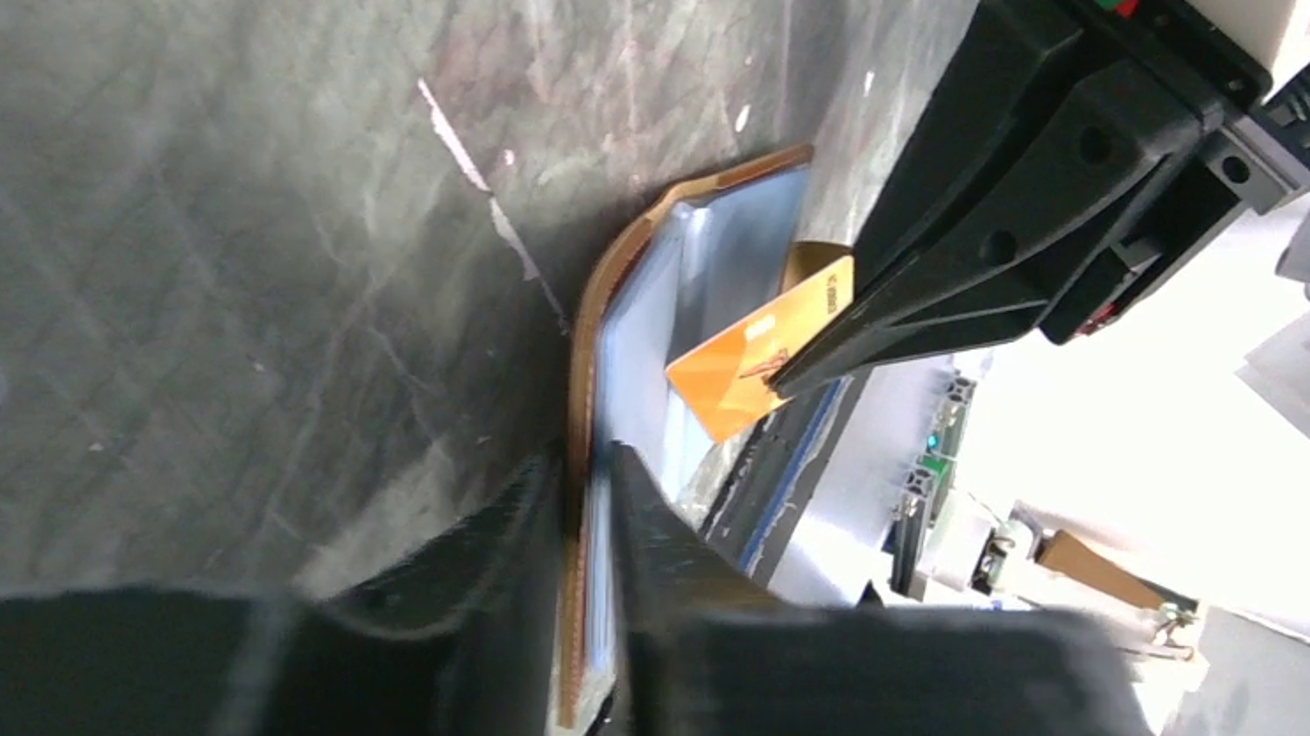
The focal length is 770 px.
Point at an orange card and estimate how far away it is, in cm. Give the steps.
Position in the image: (721, 373)
Opposite edges: (691, 408), (848, 300)
Apparent span = sqrt((848 - 691)^2 + (408 - 300)^2) = 191 px
Actual span ≈ 5.3 cm
Distance = focal length * actual span / apparent span = 770 * 5.3 / 191 = 21.4 cm
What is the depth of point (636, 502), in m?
0.11
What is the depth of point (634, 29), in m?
0.16
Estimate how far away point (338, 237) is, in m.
0.12
